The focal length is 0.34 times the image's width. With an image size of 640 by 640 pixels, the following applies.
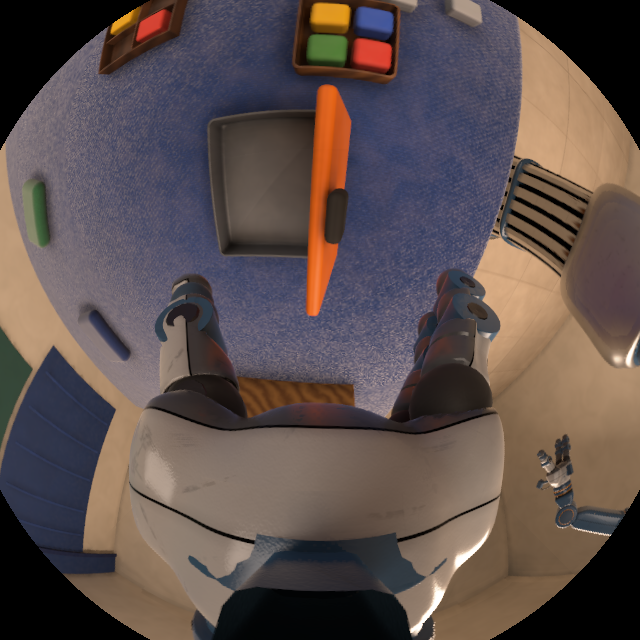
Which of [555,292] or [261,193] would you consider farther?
[555,292]

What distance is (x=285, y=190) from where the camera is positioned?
262 millimetres

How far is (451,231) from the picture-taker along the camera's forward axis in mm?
291

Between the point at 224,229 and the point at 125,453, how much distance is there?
3563 mm

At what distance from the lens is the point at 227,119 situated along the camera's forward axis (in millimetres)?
166

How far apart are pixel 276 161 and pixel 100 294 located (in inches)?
23.01

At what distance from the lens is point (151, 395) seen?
786 mm

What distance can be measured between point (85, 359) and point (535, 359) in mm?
5463

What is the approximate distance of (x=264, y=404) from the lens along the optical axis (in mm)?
529

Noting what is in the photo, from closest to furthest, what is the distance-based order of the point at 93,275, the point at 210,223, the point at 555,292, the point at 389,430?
the point at 389,430 < the point at 210,223 < the point at 93,275 < the point at 555,292

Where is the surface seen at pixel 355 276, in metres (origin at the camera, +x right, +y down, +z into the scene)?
(0.060, -0.074, 0.361)

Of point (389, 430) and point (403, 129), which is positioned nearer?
point (389, 430)

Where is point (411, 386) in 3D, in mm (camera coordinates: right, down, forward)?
(39, 28, 84)

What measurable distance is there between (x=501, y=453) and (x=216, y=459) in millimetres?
58

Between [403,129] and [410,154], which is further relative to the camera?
[410,154]

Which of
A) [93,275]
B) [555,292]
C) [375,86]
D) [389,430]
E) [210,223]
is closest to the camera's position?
[389,430]

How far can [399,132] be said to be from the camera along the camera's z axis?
7.84 inches

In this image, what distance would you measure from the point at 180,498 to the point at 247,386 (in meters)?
0.59

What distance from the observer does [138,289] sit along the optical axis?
37.6cm

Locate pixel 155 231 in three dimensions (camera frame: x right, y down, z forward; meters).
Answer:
(-0.295, -0.159, 0.291)

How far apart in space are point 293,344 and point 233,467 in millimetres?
458

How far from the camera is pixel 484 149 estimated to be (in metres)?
0.19

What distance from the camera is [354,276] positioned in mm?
361
